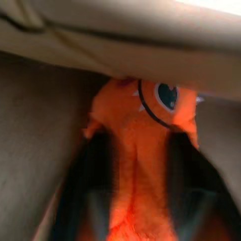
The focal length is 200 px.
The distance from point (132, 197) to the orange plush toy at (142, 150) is 21 millimetres.
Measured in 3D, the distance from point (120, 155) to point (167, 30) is 52 millimetres.
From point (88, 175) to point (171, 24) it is 55 millimetres.
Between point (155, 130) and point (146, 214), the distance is 36 millimetres.
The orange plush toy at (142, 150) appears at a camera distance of 86 millimetres.
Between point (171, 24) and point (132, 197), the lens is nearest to point (171, 24).
